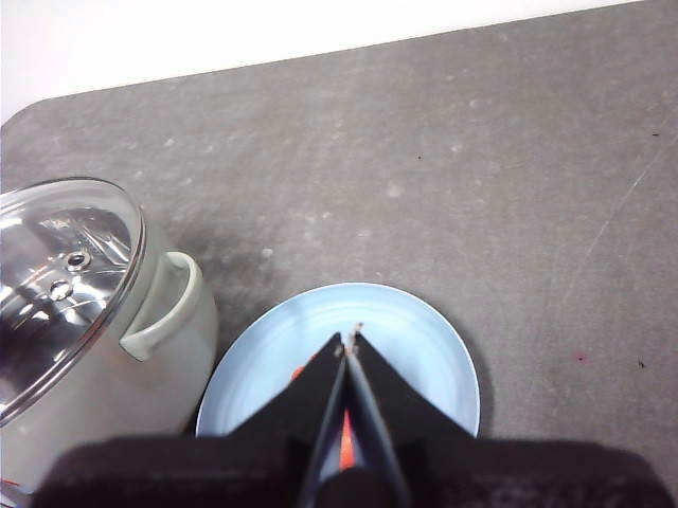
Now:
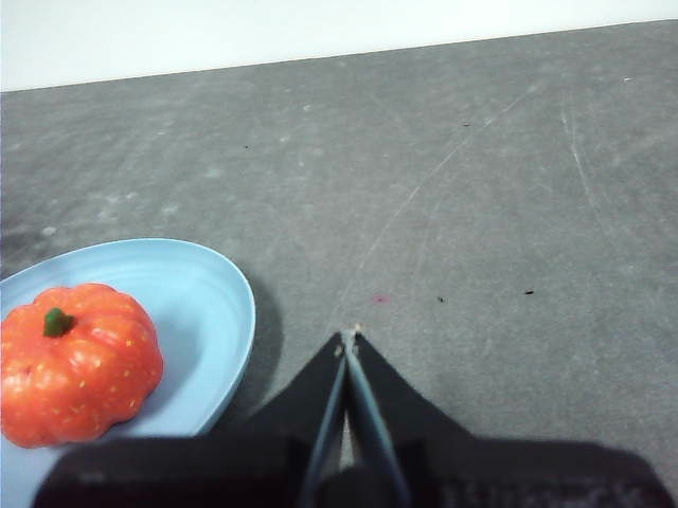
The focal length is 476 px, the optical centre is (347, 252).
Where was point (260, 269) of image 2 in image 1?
[459, 311]
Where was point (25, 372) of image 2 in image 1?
hidden
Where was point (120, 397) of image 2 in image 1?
hidden
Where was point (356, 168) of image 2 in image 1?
[537, 191]
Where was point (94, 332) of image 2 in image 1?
hidden
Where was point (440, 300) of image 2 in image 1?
[641, 364]
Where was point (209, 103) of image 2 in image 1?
[372, 96]
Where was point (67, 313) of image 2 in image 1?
hidden
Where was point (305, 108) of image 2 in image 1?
[472, 104]
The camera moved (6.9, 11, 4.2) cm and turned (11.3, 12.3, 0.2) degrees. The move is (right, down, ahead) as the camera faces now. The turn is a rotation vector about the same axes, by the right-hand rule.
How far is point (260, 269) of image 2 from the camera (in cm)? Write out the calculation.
Match in image 1: (459, 311)
Lens distortion: small
Without the rotation = (459, 311) rotated by (-11.3, -12.3, -0.2) degrees = (357, 407)
Parallax in y = 407 - 269 = 138 px
Pixels from centre = 407 - 252 = 155 px
Depth = (focal length * move down - pixels from centre * move ahead) / parallax = (476 * 11 - 155 * 4.2) / 138 = (5236 - 651) / 138 = 4585 / 138 = 33.2 cm
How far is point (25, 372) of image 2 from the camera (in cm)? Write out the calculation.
Match in image 1: hidden, so can't triangulate
Depth by eye ~ 20.5 cm
